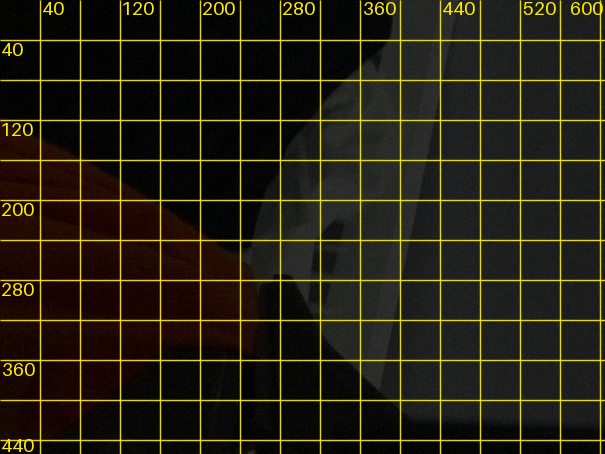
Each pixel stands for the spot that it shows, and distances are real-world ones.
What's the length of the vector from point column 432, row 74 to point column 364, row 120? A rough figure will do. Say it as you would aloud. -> Six centimetres.
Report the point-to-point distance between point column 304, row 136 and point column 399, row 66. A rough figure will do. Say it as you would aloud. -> Eleven centimetres.
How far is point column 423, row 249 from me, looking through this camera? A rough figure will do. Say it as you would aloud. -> Fifty-two centimetres.
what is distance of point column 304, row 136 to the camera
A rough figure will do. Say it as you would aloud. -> Forty-seven centimetres.
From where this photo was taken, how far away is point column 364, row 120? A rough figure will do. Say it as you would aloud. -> Fifty-one centimetres.
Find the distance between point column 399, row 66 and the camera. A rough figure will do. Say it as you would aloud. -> Fifty-four centimetres.
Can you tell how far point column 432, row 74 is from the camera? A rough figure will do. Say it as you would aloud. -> Fifty-three centimetres.
